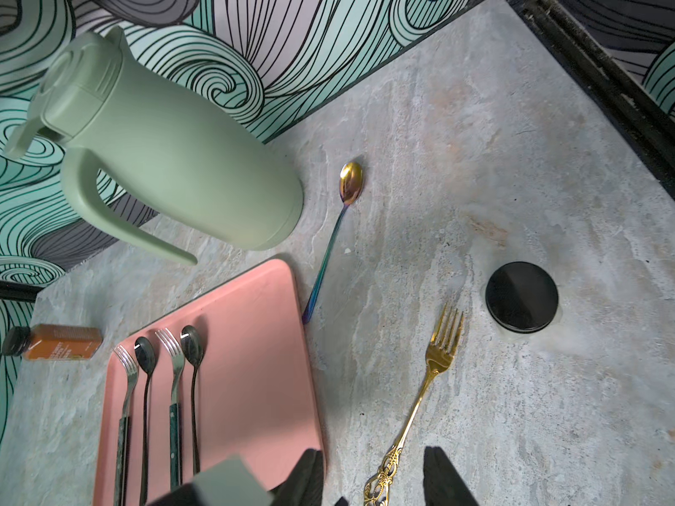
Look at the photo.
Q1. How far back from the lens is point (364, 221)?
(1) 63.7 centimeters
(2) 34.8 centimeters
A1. (2)

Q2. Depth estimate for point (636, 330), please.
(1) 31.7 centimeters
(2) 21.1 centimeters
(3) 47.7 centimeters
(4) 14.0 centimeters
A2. (2)

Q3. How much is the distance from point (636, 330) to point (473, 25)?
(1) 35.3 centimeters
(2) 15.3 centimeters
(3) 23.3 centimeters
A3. (1)

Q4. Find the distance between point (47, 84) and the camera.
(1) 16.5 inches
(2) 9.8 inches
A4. (2)

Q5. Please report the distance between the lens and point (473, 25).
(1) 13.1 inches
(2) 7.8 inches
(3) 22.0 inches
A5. (1)

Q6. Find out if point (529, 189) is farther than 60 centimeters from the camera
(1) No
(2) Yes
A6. (1)

